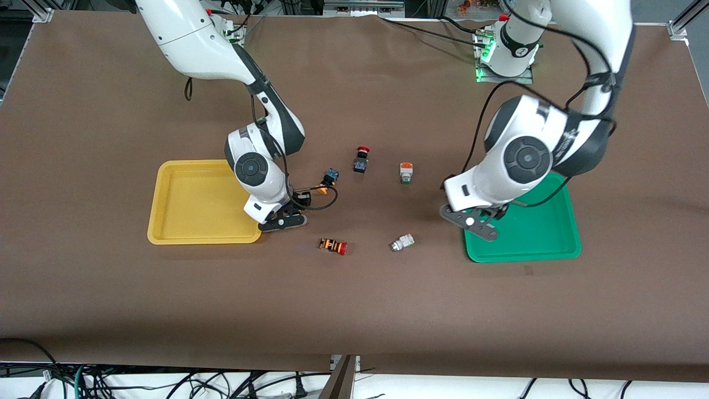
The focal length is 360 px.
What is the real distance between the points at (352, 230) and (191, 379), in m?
0.582
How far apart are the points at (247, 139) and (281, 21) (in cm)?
74.6
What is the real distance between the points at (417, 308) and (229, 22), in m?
1.157
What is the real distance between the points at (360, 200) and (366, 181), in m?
0.067
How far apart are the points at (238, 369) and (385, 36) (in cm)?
115.8
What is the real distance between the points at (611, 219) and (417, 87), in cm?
72.6
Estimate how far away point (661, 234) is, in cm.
107.5
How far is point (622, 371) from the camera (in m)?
0.953
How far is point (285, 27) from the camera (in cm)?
131.7
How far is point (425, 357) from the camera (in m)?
0.964
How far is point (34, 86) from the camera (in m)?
1.237
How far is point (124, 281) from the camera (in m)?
1.028
